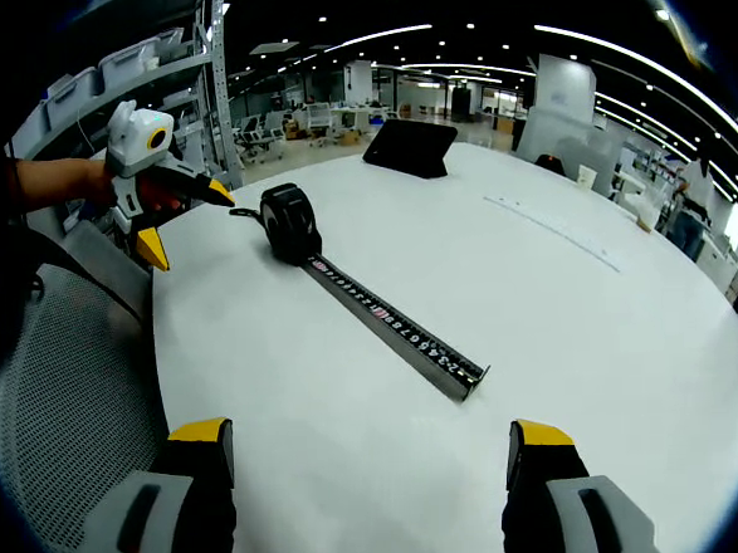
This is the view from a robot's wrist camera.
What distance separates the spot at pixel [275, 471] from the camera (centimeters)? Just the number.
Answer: 13.3
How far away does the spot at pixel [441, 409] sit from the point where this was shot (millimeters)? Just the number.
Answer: 170
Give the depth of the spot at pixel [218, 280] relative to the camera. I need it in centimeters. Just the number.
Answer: 29.6
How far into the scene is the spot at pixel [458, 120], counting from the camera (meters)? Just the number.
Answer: 4.562
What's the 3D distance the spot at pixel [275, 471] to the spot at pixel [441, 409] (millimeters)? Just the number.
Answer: 125
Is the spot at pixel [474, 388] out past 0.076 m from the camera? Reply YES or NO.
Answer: YES
